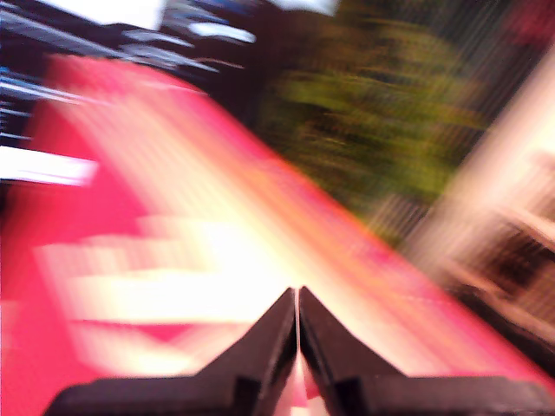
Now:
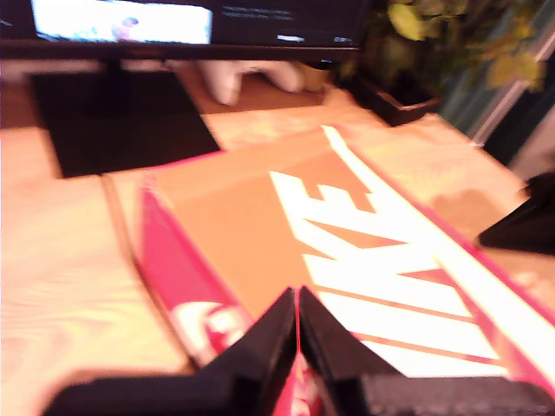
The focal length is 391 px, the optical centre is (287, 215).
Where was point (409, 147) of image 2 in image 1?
hidden
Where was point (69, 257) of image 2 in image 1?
out of view
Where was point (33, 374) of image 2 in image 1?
out of view
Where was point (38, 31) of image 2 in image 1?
out of view
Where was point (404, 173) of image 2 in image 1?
hidden
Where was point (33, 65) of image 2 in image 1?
out of view
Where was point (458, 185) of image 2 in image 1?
hidden
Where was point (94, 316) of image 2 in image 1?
out of view
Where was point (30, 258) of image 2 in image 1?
out of view
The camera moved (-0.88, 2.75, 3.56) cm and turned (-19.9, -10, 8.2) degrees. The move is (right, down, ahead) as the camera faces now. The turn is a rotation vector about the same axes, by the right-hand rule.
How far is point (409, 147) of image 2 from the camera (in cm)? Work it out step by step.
Same point in image 1: hidden, so can't triangulate
Estimated depth ≈ 64.5 cm
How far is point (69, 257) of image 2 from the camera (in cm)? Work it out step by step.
Same point in image 1: out of view, so can't triangulate
Estimated depth ≈ 34.5 cm
